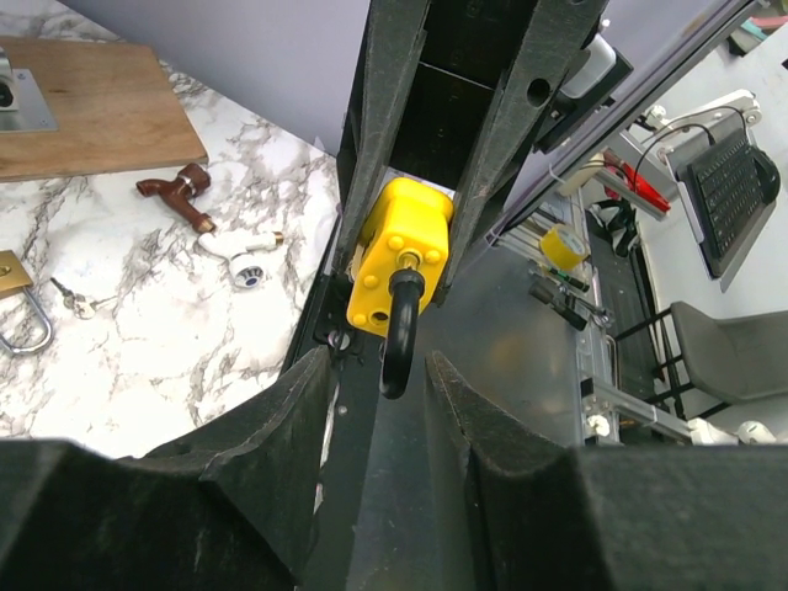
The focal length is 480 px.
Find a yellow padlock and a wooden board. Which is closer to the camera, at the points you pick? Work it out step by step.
Yellow padlock: at (406, 227), depth ≈ 15.0 cm
Wooden board: at (113, 104), depth ≈ 65.4 cm
Comparison: 15.0 < 65.4
Closer to the camera: yellow padlock
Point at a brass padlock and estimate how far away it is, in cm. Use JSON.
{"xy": [15, 280], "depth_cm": 49.1}
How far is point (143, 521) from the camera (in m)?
0.045
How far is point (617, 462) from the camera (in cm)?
3.4
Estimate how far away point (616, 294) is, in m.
2.700
